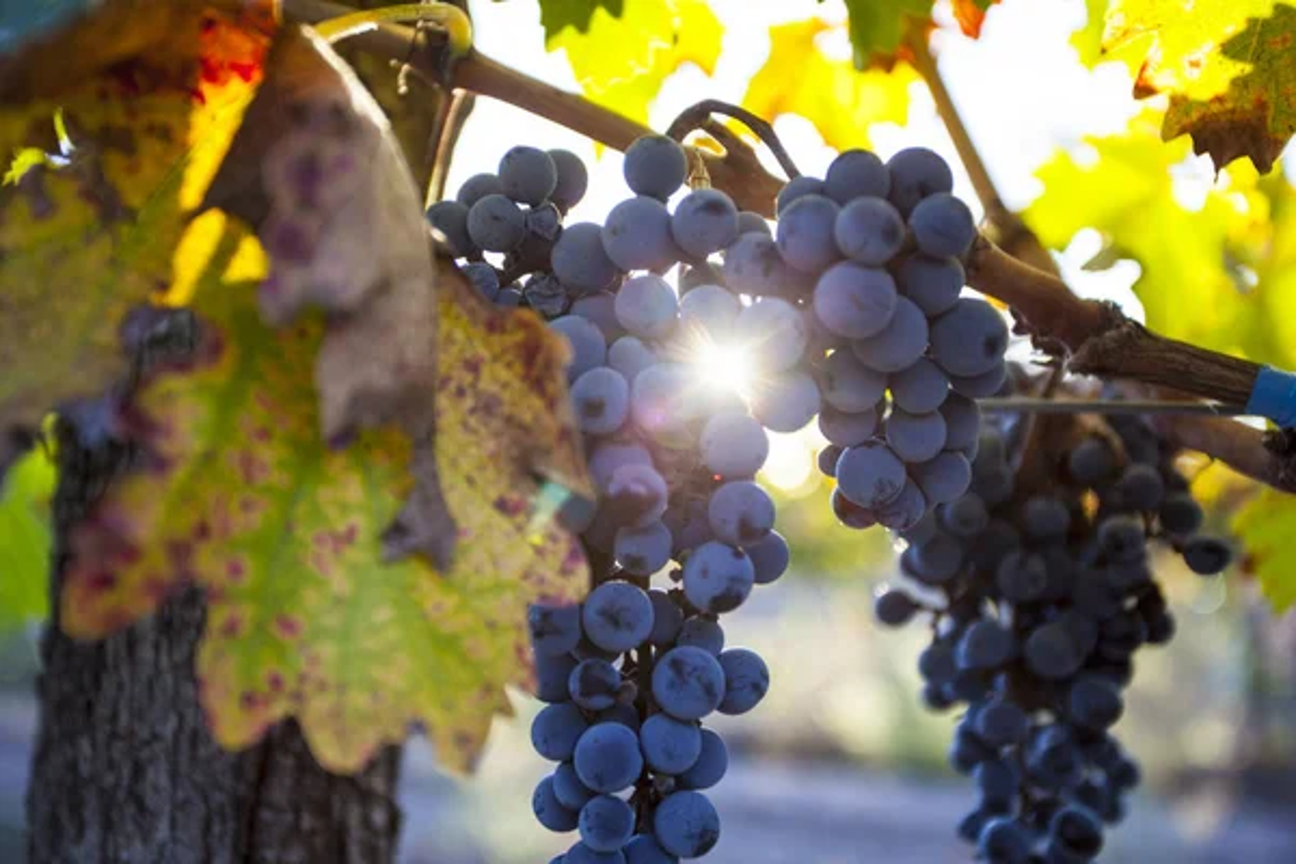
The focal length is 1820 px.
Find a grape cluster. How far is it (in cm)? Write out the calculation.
Location: (886, 329)
Edge pixels: (852, 152), (916, 519)
Span in the image = sqrt((916 - 852)^2 + (519 - 152)^2) = 373 px
Real span: about 6.6 cm
Distance from the camera = focal length * real span / span in the image = 1820 * 6.6 / 373 = 32.2 cm
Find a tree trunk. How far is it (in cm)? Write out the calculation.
Location: (167, 748)
Edge pixels: (50, 627), (387, 860)
Span in the image = sqrt((387 - 50)^2 + (860 - 627)^2) = 410 px
Real span: about 10.3 cm
Distance from the camera = focal length * real span / span in the image = 1820 * 10.3 / 410 = 45.7 cm
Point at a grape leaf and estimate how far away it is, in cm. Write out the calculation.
Location: (333, 523)
Edge pixels: (74, 541), (588, 493)
Span in the image = sqrt((588 - 74)^2 + (541 - 493)^2) = 516 px
Real span: about 8.0 cm
Distance from the camera = focal length * real span / span in the image = 1820 * 8.0 / 516 = 28.2 cm
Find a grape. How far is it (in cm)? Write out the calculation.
Location: (968, 338)
Edge pixels: (936, 361), (999, 314)
Span in the image = sqrt((999 - 936)^2 + (361 - 314)^2) = 79 px
Real span: about 1.4 cm
Distance from the camera = focal length * real span / span in the image = 1820 * 1.4 / 79 = 32.3 cm
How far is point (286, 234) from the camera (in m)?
0.263
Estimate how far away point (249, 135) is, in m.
0.296
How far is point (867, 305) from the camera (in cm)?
31.0
